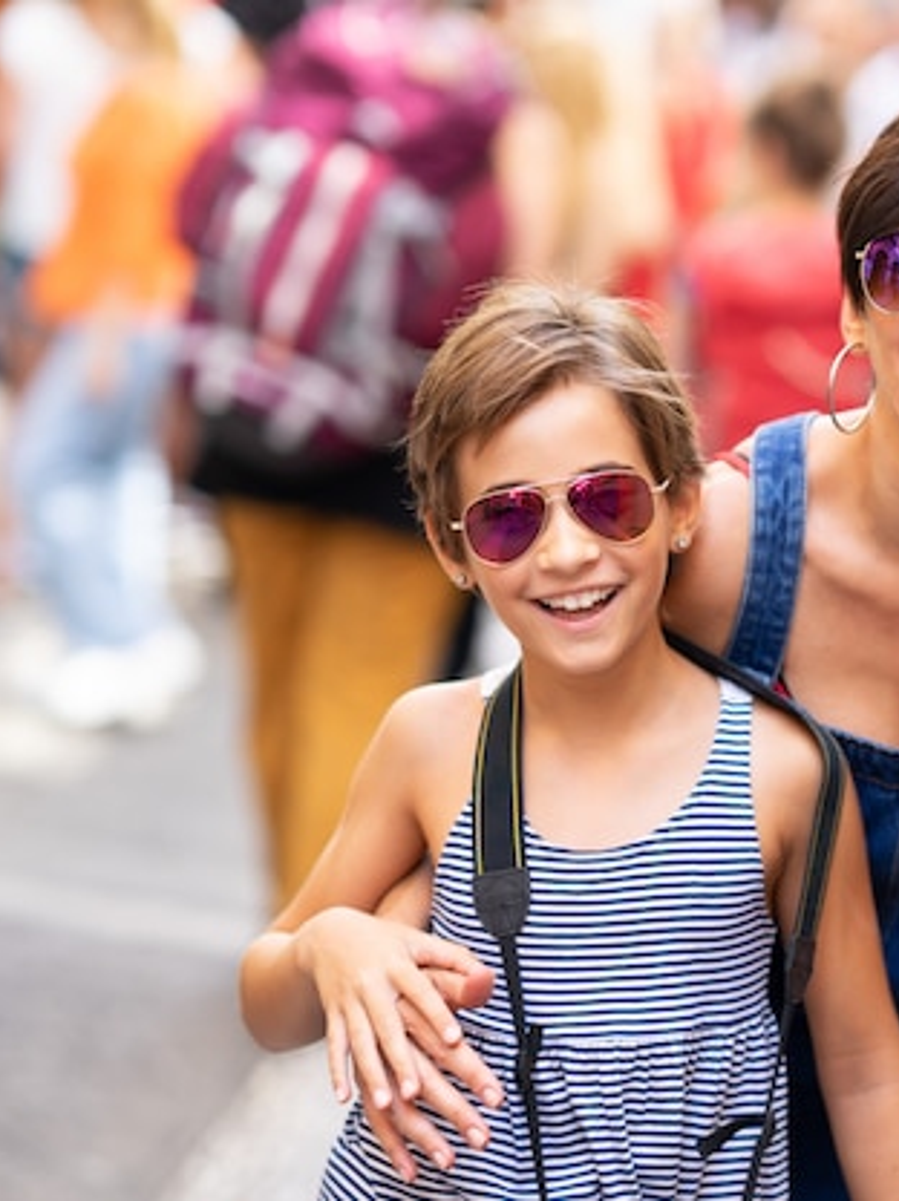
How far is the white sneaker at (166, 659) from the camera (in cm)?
710.5
